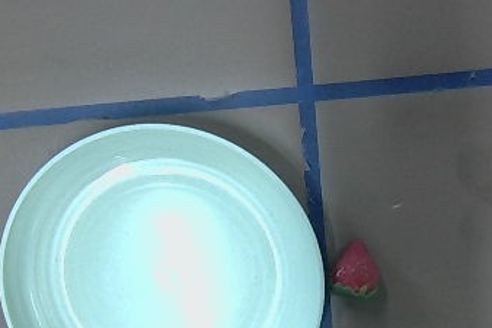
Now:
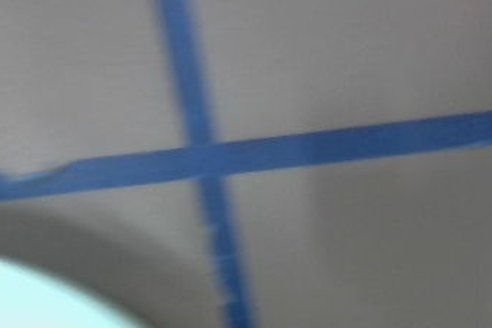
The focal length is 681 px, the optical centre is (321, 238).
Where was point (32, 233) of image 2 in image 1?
[212, 129]
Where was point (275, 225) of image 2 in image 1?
[337, 128]
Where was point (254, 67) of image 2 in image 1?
[332, 48]
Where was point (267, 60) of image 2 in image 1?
[339, 45]
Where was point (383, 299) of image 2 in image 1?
[389, 169]
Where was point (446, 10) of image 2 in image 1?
[424, 25]
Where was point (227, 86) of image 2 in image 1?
[319, 57]
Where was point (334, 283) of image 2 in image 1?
[365, 160]
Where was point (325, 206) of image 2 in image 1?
[363, 119]
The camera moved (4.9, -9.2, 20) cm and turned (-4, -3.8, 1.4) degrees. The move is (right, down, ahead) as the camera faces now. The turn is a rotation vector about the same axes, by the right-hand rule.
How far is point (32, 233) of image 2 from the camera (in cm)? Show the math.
Same point in image 1: (212, 129)
Lens distortion: small
Without the rotation = (212, 129) rotated by (4, 3.8, -1.4) degrees = (254, 83)
Disparity in x = 254 - 32 = 222 px
Pixels from centre = 254 - 321 = -67 px
Depth = (focal length * move right - pixels from centre * move ahead) / disparity = (681 * 4.9 - (-67) * 20) / 222 = (3336.9 - (-1340)) / 222 = 4676.9 / 222 = 21.1 cm
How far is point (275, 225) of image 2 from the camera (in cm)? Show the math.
Same point in image 1: (337, 128)
Lens distortion: small
Without the rotation = (337, 128) rotated by (4, 3.8, -1.4) degrees = (380, 77)
Disparity in y = 77 - 225 = -148 px
Pixels from centre = 77 - 238 = -161 px
Depth = (focal length * move down - pixels from centre * move ahead) / disparity = (681 * (-9.2) - (-161) * 20) / (-148) = (-6265.2 - (-3220)) / (-148) = -3045.2 / (-148) = 20.6 cm
